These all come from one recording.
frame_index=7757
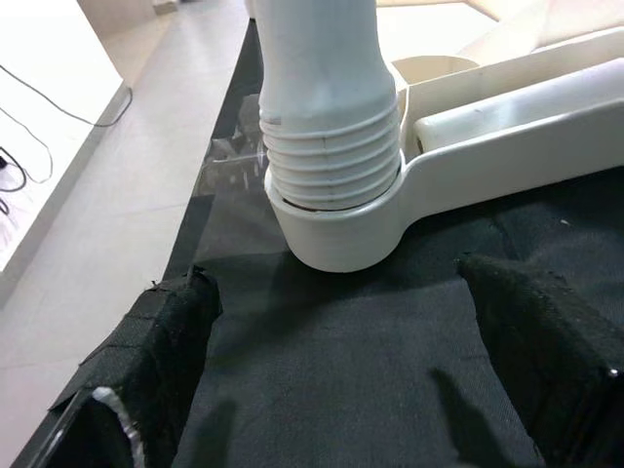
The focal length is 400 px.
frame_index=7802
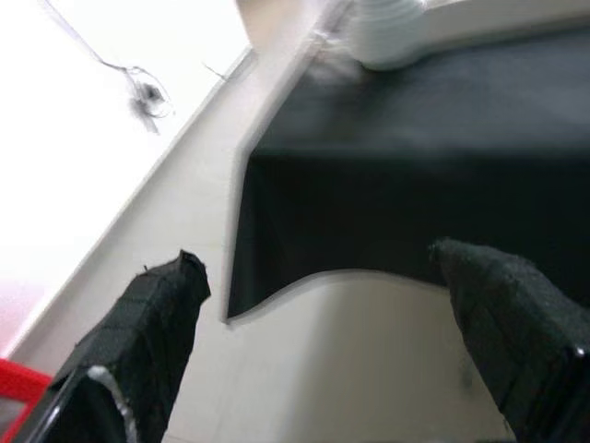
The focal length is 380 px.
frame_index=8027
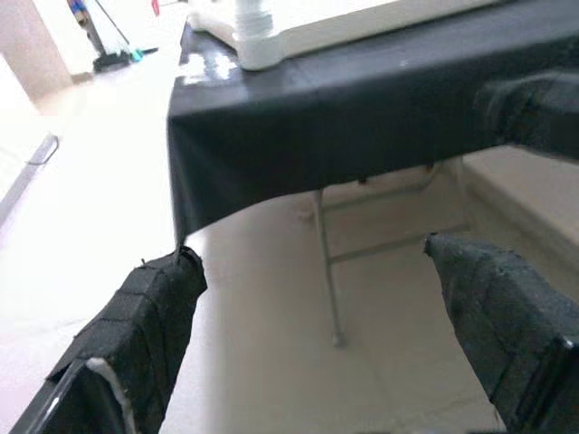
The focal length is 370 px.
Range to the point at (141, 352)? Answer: 6.8 cm
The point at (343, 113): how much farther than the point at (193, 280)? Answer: 23.2 cm
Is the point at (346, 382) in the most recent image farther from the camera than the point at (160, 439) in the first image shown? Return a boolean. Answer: true
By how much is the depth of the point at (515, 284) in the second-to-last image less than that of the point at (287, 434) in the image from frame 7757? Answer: 10.2 cm
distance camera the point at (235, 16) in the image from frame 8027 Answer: 36.8 cm
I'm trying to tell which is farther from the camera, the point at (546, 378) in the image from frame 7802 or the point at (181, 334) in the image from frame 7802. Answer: the point at (181, 334) in the image from frame 7802
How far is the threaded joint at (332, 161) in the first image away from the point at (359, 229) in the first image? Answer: 4.2 cm
